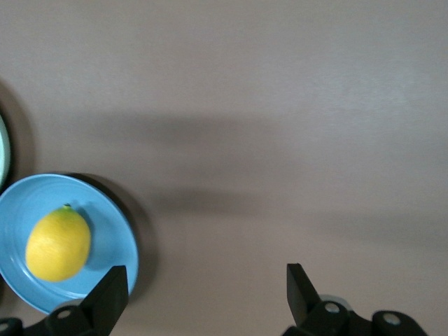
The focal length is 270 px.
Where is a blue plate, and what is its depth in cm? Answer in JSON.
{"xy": [36, 195], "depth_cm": 34.6}
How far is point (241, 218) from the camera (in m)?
0.324
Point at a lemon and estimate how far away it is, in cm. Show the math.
Position in the image: (58, 245)
Opposite edges: (36, 224), (81, 269)
Size in the image = √((81 - 36)² + (269 - 224)²) = 64 px
Real size ≈ 7.3 cm
Distance from the camera = focal length · real size / size in the image = 270 · 7.3 / 64 = 30.8 cm
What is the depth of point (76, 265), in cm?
31.7
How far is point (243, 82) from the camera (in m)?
0.292
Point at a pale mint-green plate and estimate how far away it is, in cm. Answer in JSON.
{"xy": [5, 148], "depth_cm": 32.6}
